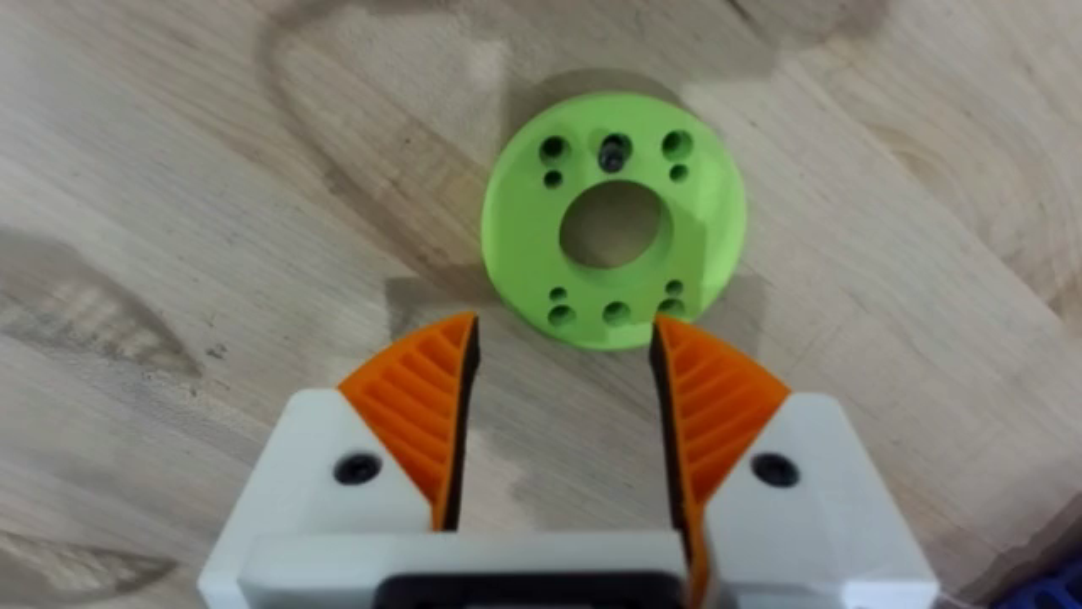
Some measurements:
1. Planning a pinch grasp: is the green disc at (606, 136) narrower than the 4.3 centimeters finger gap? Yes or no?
no
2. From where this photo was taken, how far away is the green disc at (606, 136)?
19.1 centimeters, roughly.
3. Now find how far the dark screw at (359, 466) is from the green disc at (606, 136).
Straight line: 12.3 centimeters.
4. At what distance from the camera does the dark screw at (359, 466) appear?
11.6 centimeters or so.
